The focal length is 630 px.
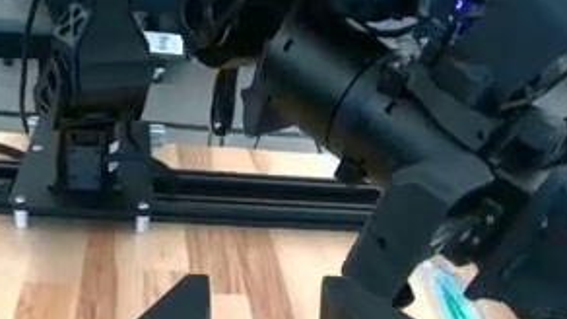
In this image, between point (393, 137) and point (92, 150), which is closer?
point (393, 137)

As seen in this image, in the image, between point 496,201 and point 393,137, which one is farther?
point 393,137

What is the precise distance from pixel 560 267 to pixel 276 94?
0.14 m

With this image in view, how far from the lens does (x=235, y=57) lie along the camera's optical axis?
0.33 metres

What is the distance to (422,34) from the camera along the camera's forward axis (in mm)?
268

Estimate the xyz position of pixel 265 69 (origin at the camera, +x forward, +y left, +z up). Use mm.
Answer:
(301, 10, 42)

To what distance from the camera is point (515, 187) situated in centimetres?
23.4

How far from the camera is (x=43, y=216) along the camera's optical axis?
53.3 centimetres

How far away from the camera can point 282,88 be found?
0.976ft

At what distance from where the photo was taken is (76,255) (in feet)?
1.65

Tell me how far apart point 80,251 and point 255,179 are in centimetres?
20.5

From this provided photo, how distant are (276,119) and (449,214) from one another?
0.462 feet

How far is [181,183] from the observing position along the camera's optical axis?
61.7 centimetres

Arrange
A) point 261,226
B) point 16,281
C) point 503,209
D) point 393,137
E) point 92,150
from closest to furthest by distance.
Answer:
point 503,209 < point 393,137 < point 16,281 < point 92,150 < point 261,226

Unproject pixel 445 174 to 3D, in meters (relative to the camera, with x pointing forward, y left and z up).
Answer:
(0.200, -0.049, -0.005)

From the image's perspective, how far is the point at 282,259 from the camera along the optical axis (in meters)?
0.56

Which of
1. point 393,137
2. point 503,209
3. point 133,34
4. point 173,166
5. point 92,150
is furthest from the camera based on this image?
point 173,166

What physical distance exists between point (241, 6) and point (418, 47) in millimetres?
84

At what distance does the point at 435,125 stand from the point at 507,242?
5.3cm

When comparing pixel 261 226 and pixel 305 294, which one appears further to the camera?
pixel 261 226

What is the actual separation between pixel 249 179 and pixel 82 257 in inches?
7.99

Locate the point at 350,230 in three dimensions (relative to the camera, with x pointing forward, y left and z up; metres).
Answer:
(0.623, -0.063, -0.070)

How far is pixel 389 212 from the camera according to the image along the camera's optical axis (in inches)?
7.84
